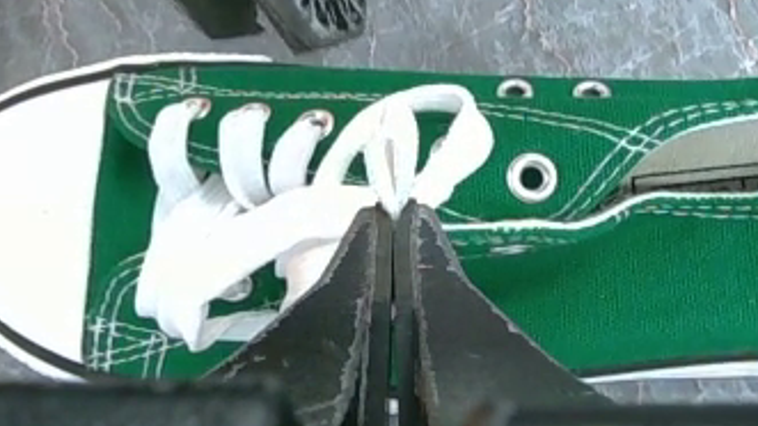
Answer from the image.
Only counting the approach direction, the green canvas sneaker at [131, 209] is forward of the fingertip plane by 0.037m.
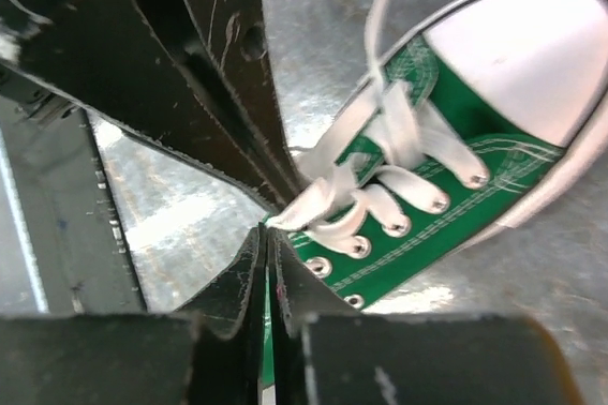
Only counting the approach direction, the green canvas sneaker at [470, 125] is forward of the fingertip plane by 0.038m.
